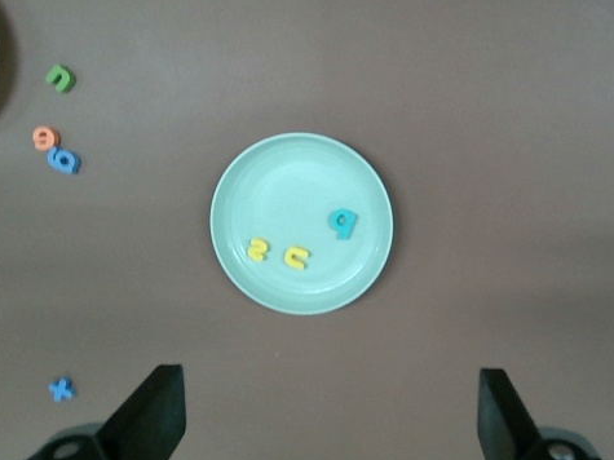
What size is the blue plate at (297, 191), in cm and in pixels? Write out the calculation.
Physical span ≈ 19.8 cm
Edges: (211, 224), (392, 224)
Span in the image = 392 - 211 = 181 px
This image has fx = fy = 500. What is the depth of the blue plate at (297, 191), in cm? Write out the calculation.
Depth = focal length × physical span / span in the image = 500 × 19.8 / 181 = 54.7 cm
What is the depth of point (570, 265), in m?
0.550
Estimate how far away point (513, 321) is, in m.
0.562
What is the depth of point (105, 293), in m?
0.590
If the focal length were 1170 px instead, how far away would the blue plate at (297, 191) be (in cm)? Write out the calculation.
Depth = focal length × physical span / span in the image = 1170 × 19.8 / 181 = 128.0 cm
